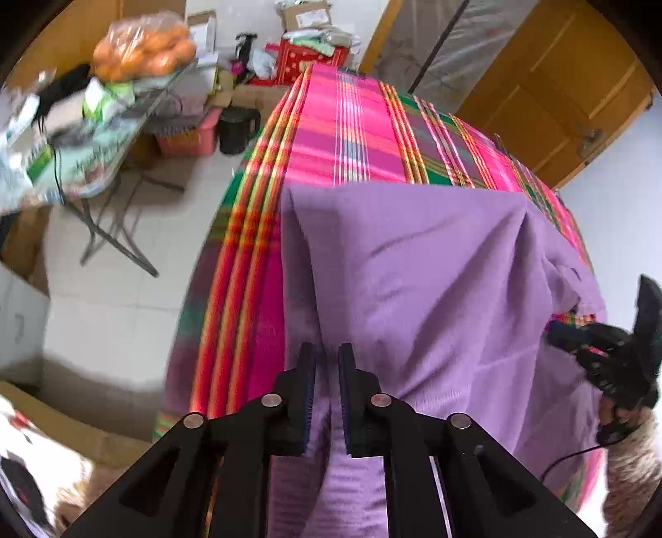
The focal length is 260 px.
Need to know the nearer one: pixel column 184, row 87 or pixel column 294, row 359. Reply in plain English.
Pixel column 294, row 359, by the look of it.
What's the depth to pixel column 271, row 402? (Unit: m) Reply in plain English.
About 0.075m from the camera.
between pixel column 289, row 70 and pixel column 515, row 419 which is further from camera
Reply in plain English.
Pixel column 289, row 70 is further away.
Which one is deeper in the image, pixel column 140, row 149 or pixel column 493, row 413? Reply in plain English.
It's pixel column 140, row 149.
